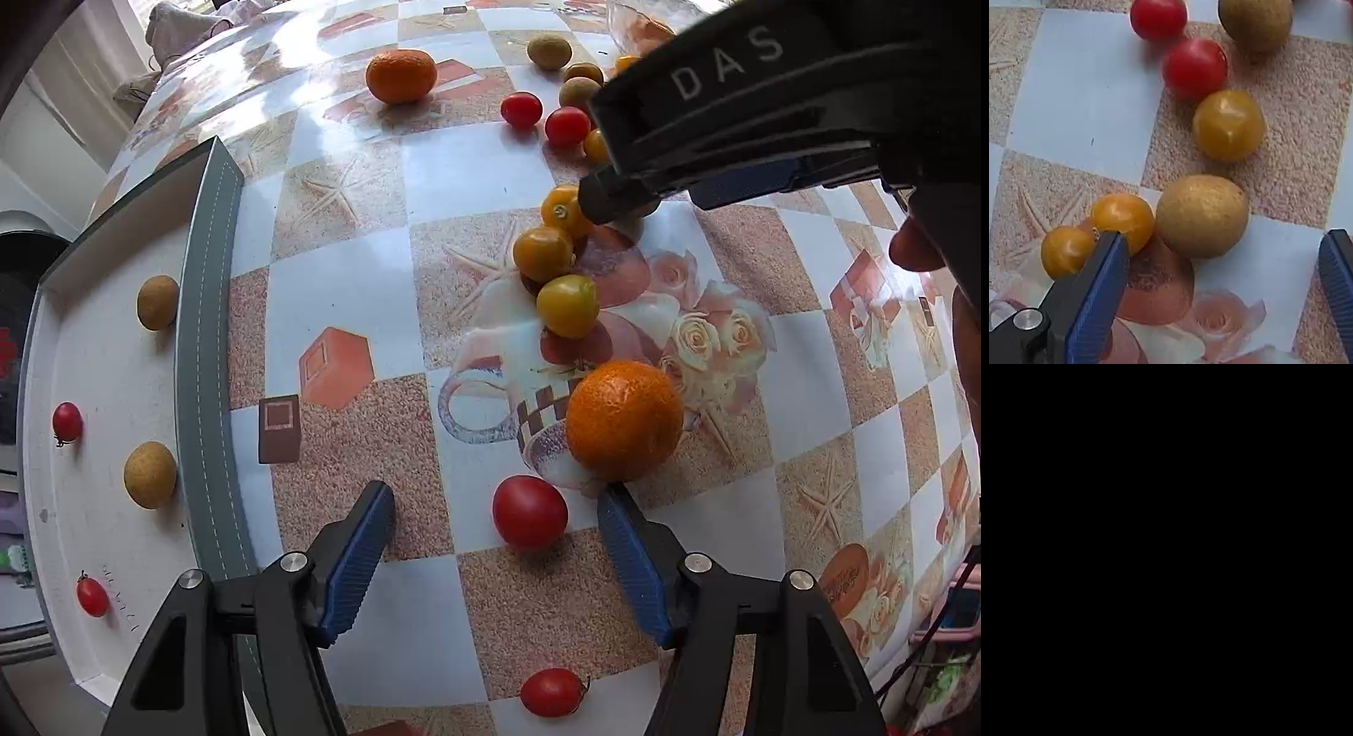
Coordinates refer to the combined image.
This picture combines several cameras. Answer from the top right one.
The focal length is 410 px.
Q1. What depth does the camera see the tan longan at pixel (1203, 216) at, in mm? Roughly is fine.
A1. about 116mm

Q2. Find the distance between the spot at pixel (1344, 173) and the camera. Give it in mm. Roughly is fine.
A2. about 125mm

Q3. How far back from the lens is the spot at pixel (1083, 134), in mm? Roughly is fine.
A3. about 155mm

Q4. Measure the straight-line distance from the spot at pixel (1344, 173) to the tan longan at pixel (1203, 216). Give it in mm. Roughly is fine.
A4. about 49mm

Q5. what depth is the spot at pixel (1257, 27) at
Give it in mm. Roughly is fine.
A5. about 116mm

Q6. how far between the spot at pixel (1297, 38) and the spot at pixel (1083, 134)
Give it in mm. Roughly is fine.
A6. about 88mm

